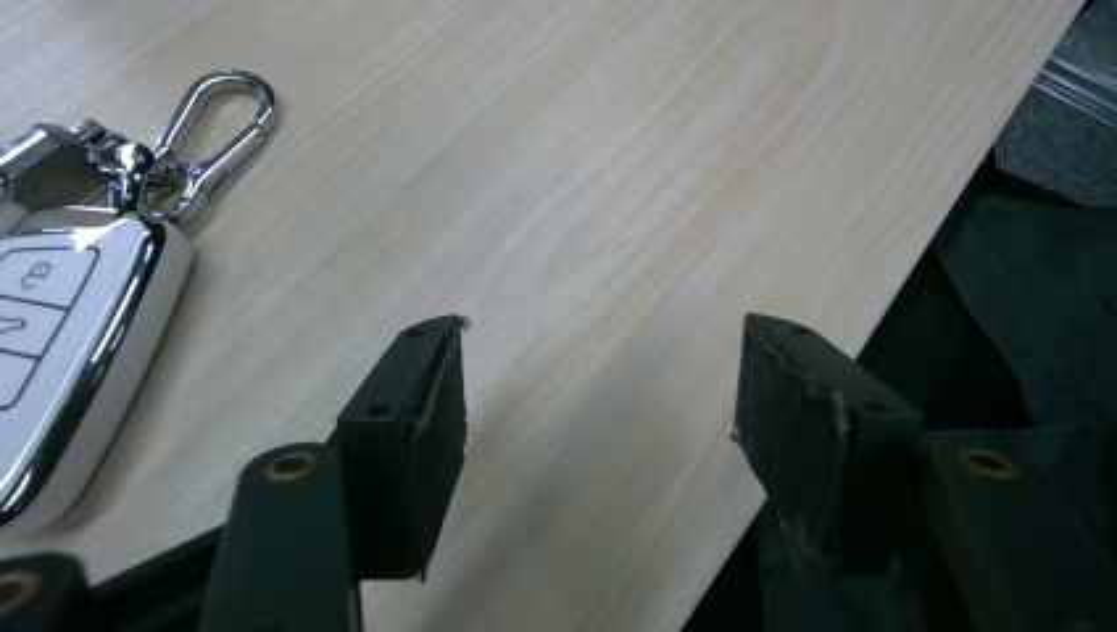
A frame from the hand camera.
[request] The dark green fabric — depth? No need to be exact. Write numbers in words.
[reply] Two hundred forty-seven millimetres.
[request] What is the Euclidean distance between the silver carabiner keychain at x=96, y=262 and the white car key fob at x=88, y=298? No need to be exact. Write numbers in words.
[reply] Eight millimetres.
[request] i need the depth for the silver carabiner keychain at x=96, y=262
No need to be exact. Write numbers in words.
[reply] One hundred fifteen millimetres.
